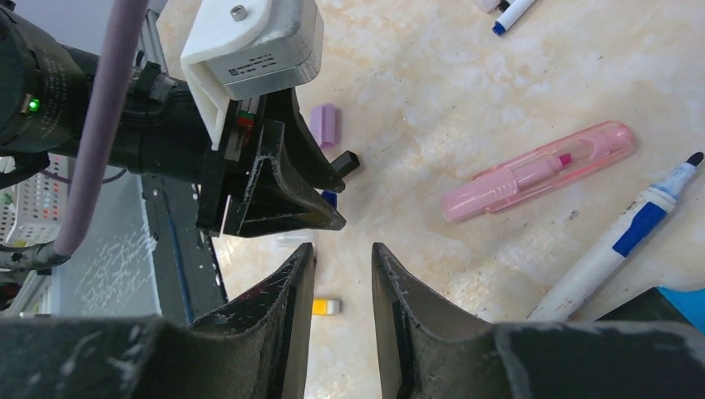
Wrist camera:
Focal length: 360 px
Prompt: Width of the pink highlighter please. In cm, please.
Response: 2.5 cm.

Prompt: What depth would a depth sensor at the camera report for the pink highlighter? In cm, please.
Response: 19.6 cm.

